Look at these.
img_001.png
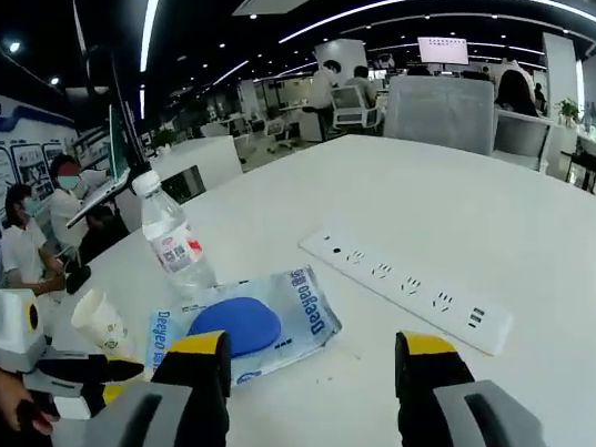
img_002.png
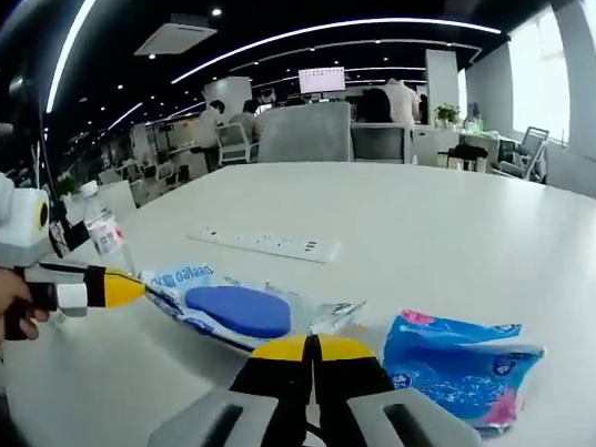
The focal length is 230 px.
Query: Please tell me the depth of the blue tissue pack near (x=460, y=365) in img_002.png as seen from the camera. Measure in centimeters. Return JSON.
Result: {"value_cm": 11.6}
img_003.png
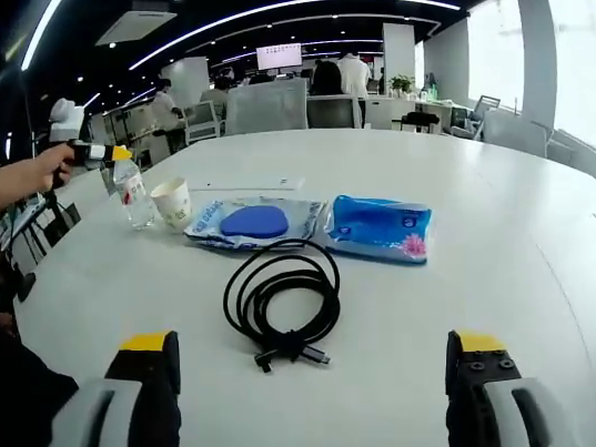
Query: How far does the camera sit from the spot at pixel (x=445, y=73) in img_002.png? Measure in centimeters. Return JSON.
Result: {"value_cm": 342.0}
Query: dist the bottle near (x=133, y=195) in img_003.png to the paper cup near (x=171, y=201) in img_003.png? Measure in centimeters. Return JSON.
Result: {"value_cm": 12.0}
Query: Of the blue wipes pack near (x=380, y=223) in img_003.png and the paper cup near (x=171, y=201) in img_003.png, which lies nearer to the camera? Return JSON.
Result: {"value": "blue wipes pack"}
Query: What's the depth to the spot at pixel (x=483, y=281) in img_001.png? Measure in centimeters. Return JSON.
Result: {"value_cm": 21.3}
